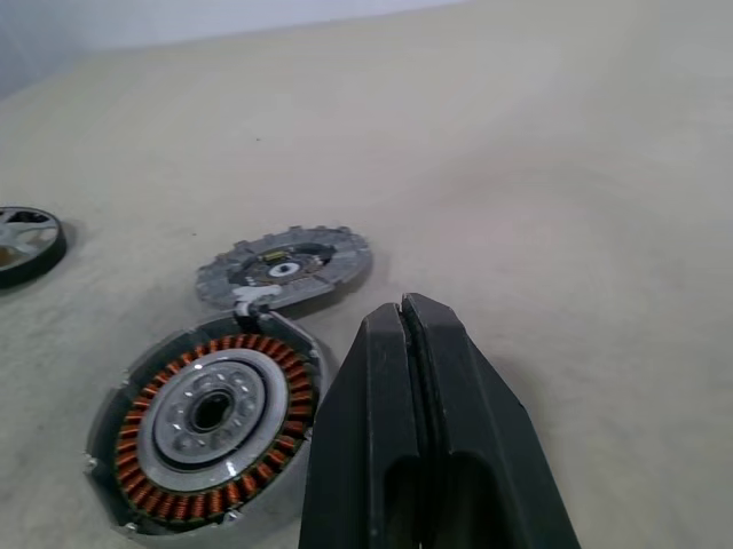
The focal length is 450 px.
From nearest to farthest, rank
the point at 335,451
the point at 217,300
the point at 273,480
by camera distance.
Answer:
the point at 335,451, the point at 273,480, the point at 217,300

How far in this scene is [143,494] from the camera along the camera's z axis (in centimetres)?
14.7

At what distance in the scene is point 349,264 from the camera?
0.22m

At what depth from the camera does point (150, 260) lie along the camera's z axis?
286 mm

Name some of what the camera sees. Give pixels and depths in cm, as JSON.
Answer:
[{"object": "motor housing", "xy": [209, 420], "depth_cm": 16.7}]

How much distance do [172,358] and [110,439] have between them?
38 mm

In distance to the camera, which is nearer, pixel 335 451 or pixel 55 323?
pixel 335 451

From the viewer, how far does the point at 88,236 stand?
32.4 cm

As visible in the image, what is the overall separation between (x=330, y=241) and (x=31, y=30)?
3.296 ft

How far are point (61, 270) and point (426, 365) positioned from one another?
31.0 centimetres

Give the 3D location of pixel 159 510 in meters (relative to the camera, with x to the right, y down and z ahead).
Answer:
(-0.064, 0.075, 0.143)

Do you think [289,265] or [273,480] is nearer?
[273,480]

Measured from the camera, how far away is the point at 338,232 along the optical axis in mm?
254

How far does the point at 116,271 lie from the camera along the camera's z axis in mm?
284

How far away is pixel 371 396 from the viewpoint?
0.07 meters

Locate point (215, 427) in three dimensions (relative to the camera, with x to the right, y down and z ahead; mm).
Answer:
(-51, 54, 159)

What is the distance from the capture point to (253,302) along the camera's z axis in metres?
0.20

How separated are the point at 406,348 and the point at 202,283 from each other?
0.17 metres
